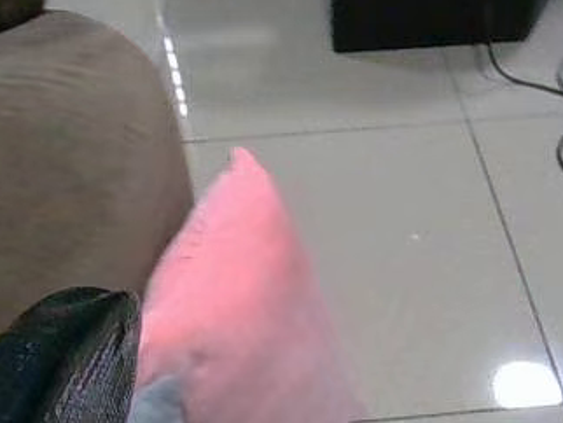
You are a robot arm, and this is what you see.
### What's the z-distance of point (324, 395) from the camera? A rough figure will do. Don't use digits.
six hundred ninety-three millimetres

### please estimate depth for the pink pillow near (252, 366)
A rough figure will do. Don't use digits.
five hundred sixty-five millimetres

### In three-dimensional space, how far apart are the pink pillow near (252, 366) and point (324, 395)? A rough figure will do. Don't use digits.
one hundred fifty-five millimetres

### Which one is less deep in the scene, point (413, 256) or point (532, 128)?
point (413, 256)

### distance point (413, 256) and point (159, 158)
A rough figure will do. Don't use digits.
four hundred fifty-seven millimetres

